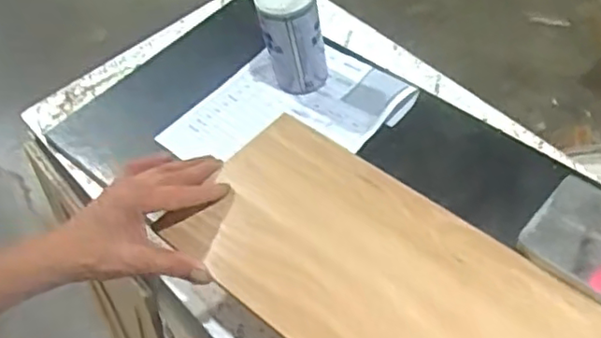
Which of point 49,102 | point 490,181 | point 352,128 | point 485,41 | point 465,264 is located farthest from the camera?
point 485,41

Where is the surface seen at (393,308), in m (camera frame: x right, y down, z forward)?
(0.078, 0.117, 0.520)

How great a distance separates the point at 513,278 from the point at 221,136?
44.7 centimetres

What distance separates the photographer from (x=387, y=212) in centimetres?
58.0

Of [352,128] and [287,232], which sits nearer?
[287,232]

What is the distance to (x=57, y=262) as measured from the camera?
551 mm

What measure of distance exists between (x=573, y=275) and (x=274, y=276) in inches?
10.07

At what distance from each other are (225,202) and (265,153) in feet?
0.219

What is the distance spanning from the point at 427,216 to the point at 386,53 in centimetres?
38.2

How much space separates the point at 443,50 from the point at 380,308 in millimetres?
1824

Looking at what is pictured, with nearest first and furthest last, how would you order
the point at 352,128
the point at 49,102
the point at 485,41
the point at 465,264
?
the point at 465,264, the point at 352,128, the point at 49,102, the point at 485,41

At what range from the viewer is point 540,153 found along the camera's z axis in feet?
2.262

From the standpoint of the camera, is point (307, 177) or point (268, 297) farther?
point (307, 177)

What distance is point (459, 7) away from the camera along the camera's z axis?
7.109 feet

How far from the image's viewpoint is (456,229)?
557mm

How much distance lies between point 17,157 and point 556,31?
5.734 ft

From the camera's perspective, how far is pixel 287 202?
610 mm

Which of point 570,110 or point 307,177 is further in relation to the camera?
point 570,110

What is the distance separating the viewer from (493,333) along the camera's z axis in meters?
0.487

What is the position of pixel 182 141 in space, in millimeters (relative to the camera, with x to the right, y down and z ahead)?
(-144, -33, 824)

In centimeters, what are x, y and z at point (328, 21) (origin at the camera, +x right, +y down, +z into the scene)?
(4.3, -21.2, 93.2)

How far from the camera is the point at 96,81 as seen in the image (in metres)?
0.941

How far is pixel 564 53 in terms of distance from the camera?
1.860 m
